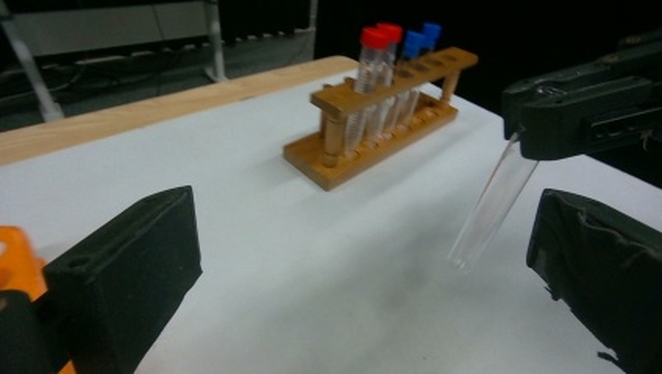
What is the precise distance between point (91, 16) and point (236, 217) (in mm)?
1522

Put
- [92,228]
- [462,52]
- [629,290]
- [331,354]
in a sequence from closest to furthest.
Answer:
[629,290]
[331,354]
[92,228]
[462,52]

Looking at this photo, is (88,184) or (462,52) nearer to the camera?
(88,184)

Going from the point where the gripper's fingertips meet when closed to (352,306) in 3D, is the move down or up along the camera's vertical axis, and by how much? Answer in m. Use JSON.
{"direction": "down", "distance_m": 0.075}

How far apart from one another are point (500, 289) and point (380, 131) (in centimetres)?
17.8

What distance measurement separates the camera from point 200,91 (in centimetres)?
47.7

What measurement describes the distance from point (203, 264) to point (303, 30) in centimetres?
262.5

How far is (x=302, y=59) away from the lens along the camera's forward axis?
2167 mm

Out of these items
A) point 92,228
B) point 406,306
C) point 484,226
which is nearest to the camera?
point 484,226

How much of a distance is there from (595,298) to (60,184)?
0.359 metres

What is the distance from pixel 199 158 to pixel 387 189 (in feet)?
0.618

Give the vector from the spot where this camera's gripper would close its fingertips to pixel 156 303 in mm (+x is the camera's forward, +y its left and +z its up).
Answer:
(-42, 47, -18)

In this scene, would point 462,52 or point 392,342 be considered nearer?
point 392,342

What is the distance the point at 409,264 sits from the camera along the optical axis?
10.40 inches

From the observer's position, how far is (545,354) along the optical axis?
22.1 centimetres

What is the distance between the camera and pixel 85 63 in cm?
174.4

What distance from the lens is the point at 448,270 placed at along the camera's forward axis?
263 mm

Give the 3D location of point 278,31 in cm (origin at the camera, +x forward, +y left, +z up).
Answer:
(240.8, 36.5, 111.2)

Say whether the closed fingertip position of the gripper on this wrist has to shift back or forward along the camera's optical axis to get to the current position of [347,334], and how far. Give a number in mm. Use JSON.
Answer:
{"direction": "forward", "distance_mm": 104}

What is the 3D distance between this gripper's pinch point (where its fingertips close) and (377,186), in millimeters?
221

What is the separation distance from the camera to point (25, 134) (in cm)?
36.3

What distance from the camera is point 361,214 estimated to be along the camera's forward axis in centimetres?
30.0

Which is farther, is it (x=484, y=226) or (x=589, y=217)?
(x=484, y=226)

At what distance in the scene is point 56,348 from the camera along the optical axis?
54 millimetres

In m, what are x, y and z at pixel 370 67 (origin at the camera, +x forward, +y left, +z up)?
(0.282, -0.034, 0.100)

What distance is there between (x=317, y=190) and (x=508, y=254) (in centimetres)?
17.3

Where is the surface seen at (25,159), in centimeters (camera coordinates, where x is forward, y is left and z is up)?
(33.2, 30.0, 2.7)
